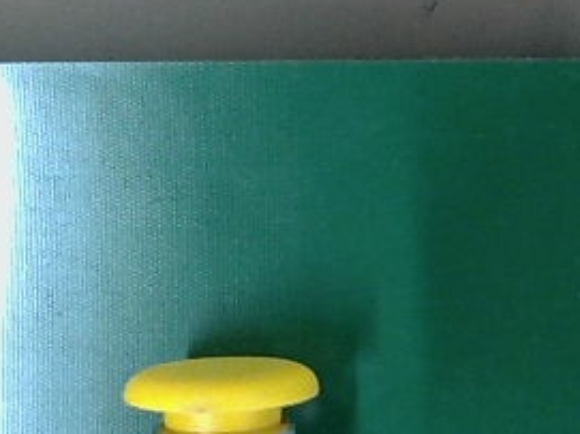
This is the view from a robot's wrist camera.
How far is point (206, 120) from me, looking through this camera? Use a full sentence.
In this image, the depth of point (206, 120) is roughly 0.225 meters.
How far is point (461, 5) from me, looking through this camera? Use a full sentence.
In this image, the depth of point (461, 5) is roughly 0.285 meters.
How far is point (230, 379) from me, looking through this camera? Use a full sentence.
In this image, the depth of point (230, 379) is roughly 0.210 meters.
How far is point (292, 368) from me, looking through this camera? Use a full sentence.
In this image, the depth of point (292, 368) is roughly 0.218 meters.
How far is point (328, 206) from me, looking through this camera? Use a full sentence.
In this image, the depth of point (328, 206) is roughly 0.222 meters.
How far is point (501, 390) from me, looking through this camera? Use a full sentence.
In this image, the depth of point (501, 390) is roughly 0.217 meters.
